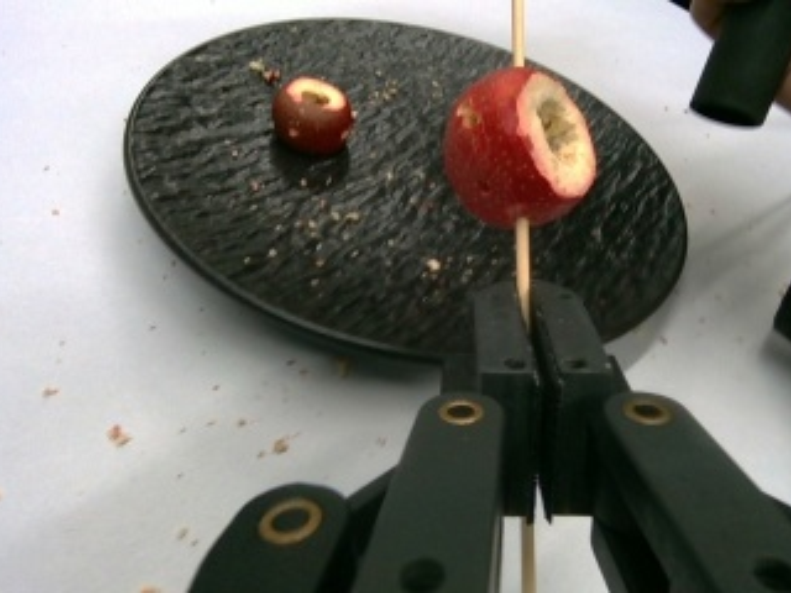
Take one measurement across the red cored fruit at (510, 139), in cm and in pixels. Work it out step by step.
Real size ≈ 2.5 cm
Endpoints: (482, 81), (550, 218)
Size in the image = sqrt((550 - 482)^2 + (218 - 81)^2) = 153 px
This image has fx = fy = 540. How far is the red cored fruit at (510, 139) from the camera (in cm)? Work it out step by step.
Depth = focal length * real size / size in the image = 540 * 2.5 / 153 = 8.8 cm
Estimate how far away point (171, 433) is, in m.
0.134
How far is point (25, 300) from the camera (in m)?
0.150
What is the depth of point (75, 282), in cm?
15.7
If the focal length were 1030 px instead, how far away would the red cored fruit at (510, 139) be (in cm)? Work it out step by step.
Depth = focal length * real size / size in the image = 1030 * 2.5 / 153 = 16.8 cm
